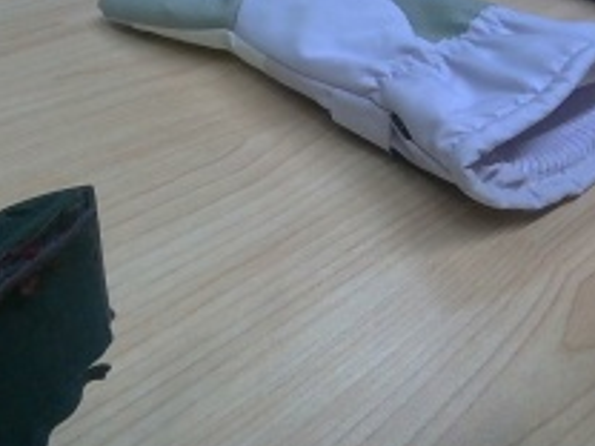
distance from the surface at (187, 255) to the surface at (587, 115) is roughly 14 cm
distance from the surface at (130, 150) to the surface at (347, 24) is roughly 9 cm
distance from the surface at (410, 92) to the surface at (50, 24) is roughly 22 cm
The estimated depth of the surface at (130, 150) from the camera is 23 cm.
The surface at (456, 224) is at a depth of 19 cm.
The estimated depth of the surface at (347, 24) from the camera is 22 cm.
